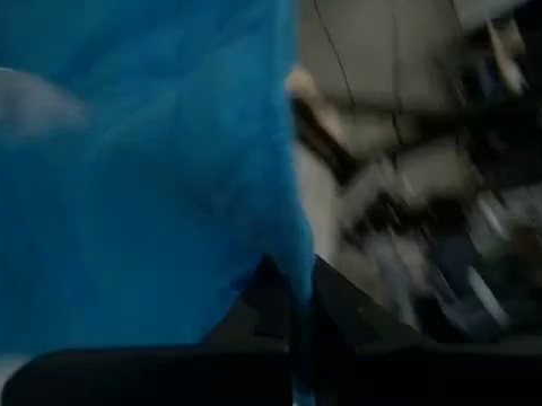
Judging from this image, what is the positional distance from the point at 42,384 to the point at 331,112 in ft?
2.39

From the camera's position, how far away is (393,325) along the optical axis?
0.07 meters

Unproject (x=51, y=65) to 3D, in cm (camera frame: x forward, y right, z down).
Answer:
(27.1, -16.5, -10.3)

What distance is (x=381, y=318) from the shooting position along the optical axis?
67mm

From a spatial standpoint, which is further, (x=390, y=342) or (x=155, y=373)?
(x=390, y=342)

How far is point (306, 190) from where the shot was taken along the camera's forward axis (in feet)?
2.02

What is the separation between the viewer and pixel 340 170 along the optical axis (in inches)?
27.78

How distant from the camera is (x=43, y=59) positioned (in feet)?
0.89

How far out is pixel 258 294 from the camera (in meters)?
0.08

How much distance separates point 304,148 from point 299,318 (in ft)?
1.90

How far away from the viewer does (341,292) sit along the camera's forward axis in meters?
0.08

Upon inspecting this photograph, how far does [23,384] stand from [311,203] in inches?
23.19

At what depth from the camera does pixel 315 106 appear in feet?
2.25

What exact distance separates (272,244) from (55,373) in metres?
0.07

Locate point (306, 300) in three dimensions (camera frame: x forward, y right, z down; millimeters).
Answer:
(83, 8, 22)

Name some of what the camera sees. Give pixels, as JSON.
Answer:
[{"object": "blue cloth", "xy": [107, 169]}]
